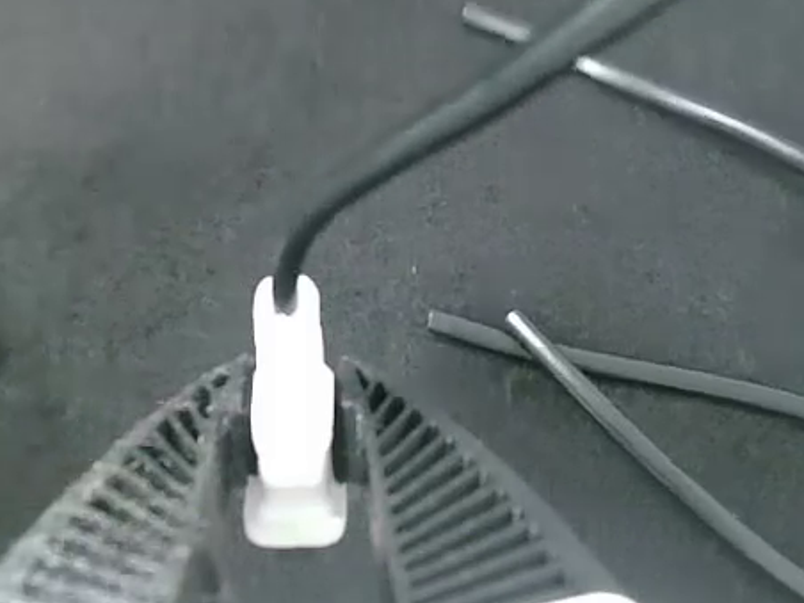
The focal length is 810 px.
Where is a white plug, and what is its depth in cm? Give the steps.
Pixel: (289, 459)
Opposite edges: (251, 410), (333, 410)
Size in the image = 333 − 251 = 82 px
True size ≈ 1.2 cm
Distance from the camera = focal length × true size ÷ size in the image = 810 × 1.2 ÷ 82 = 11.9 cm
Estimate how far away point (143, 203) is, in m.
0.20
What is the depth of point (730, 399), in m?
0.17
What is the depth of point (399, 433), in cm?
11.4
